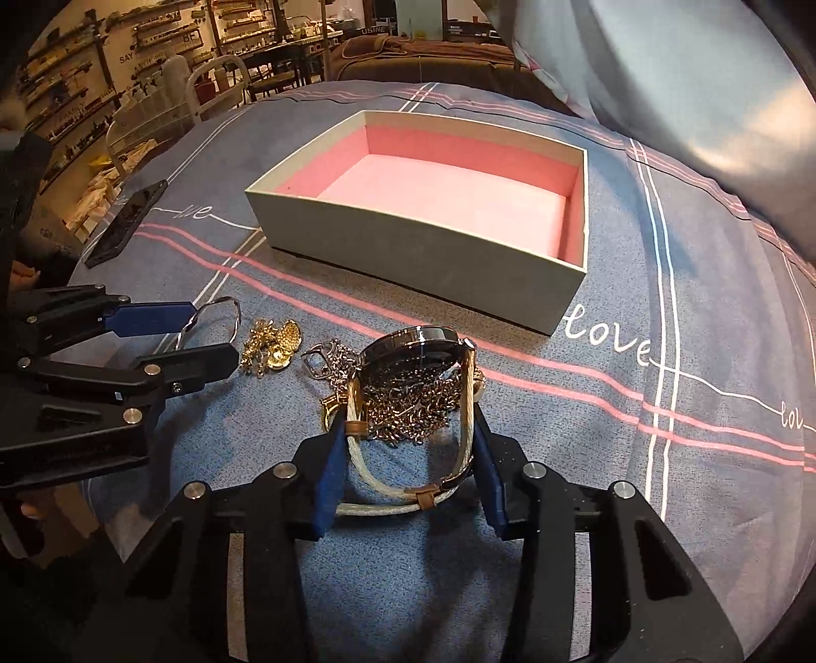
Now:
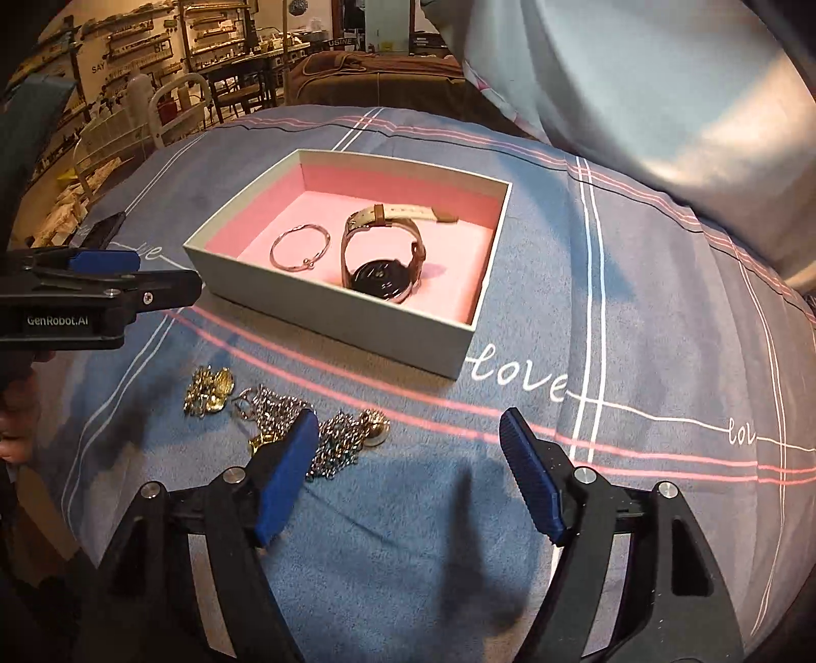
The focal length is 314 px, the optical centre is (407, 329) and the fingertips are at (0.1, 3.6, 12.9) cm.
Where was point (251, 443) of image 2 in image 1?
[323, 403]
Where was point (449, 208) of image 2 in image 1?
[522, 174]
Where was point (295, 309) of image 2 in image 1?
[373, 257]
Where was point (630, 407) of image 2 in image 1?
[702, 379]
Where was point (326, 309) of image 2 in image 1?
[411, 253]
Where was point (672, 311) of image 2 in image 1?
[730, 292]
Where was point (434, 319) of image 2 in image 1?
[540, 256]
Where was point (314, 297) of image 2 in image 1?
[400, 237]
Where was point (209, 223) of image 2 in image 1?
[274, 170]
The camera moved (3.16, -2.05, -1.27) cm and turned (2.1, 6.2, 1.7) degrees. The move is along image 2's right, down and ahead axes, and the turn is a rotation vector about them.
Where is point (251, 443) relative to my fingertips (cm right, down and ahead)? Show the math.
Match in image 1: (323, 403)
Lens distortion: too large to triangulate
Depth by eye ~ 15.1 cm
Right of the camera ~ -8.7 cm
Down from the camera ~ 6.3 cm
Offset = (right, down, depth) - fingertips = (-8.7, 6.3, 15.1) - (0.1, 3.6, 12.9) = (-8.8, 2.7, 2.2) cm
Would the fingertips close on that exact spot? no
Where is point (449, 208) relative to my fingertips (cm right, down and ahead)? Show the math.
Match in image 1: (522, 174)
Lens distortion: too large to triangulate
Depth by eye ~ 25.2 cm
Right of the camera ~ 3.6 cm
Down from the camera ~ -10.3 cm
Offset = (right, down, depth) - fingertips = (3.6, -10.3, 25.2) - (0.1, 3.6, 12.9) = (3.5, -13.9, 12.3) cm
Would the fingertips close on that exact spot? no
